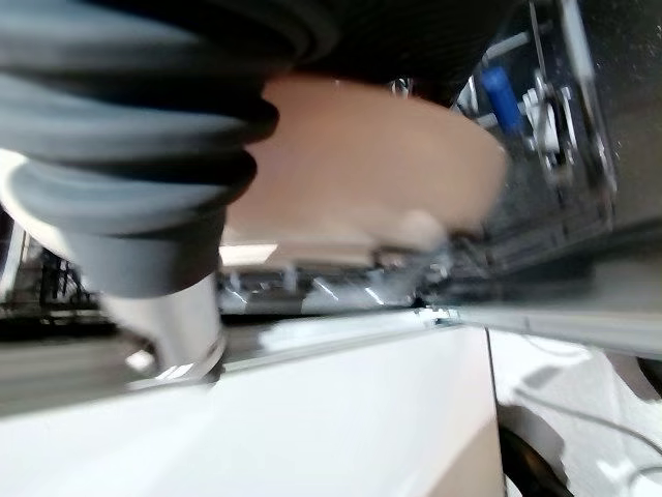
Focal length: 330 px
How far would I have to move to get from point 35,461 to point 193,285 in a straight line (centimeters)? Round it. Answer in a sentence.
distance from point 35,461 to point 193,285 is roughly 11 cm
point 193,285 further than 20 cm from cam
no
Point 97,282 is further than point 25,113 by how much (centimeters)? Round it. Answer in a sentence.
Relative to point 25,113, point 97,282 is further back by 3 cm.
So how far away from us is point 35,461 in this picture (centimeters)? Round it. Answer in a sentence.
Point 35,461 is at a depth of 12 cm.
